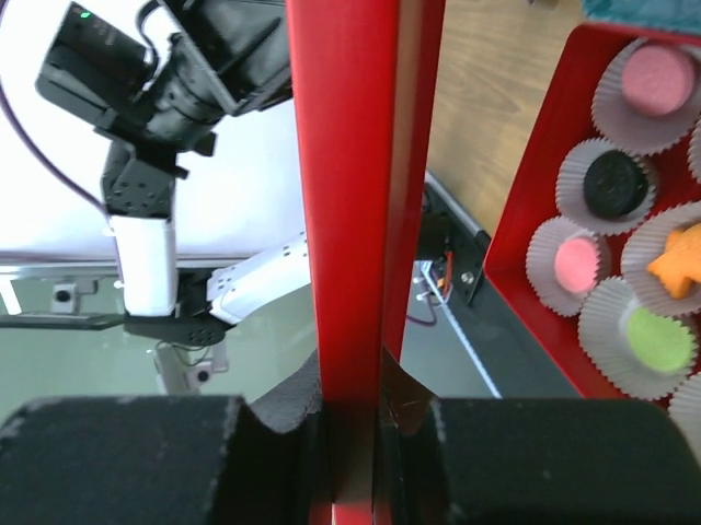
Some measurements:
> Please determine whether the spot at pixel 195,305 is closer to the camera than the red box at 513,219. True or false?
false
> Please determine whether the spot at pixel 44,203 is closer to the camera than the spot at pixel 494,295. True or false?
false
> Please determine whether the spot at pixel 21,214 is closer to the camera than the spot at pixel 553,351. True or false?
false
